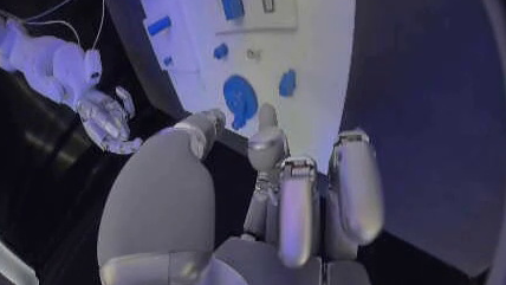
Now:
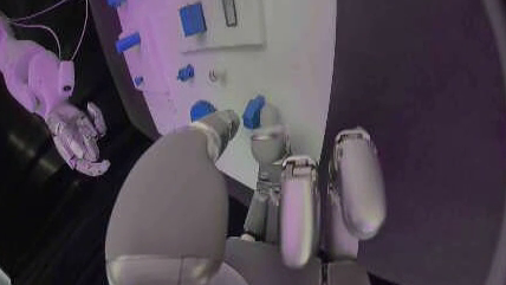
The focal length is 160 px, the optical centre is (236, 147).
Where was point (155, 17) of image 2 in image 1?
[187, 1]
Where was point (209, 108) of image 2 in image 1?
[244, 81]
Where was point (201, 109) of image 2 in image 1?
[236, 82]
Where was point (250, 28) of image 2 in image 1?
[285, 15]
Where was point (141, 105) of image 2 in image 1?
[166, 86]
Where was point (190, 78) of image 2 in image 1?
[225, 56]
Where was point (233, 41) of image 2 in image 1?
[270, 25]
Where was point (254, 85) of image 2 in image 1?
[287, 62]
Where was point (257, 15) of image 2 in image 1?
[291, 5]
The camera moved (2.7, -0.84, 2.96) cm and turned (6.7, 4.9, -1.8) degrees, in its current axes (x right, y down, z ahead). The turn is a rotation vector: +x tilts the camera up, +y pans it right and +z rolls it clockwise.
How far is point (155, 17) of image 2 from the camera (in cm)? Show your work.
In image 1: (187, 1)
Lens distortion: too large to triangulate
Estimated depth ~ 17.3 cm
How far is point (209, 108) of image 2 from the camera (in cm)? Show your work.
In image 1: (244, 81)
Lens distortion: too large to triangulate
Estimated depth ~ 19.0 cm
